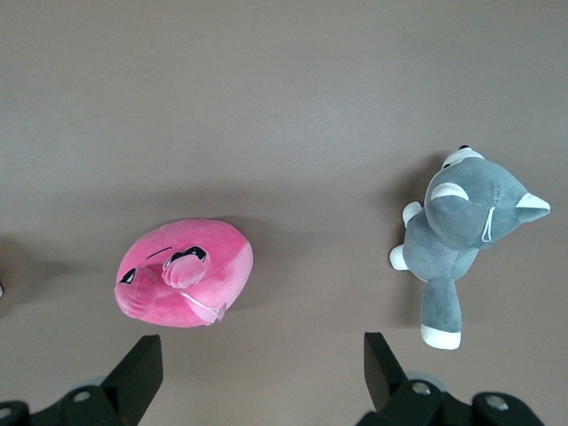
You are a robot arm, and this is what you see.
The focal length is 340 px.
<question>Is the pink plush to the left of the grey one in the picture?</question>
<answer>Yes, the pink plush is to the left of the grey one.</answer>
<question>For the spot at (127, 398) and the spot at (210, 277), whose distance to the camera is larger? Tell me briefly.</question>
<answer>The spot at (210, 277) sits farther back.</answer>
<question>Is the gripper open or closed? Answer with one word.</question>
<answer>Open</answer>
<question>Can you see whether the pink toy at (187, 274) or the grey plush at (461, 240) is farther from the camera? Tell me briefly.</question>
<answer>The grey plush is deeper.</answer>
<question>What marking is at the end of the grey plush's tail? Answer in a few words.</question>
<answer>A white tip</answer>
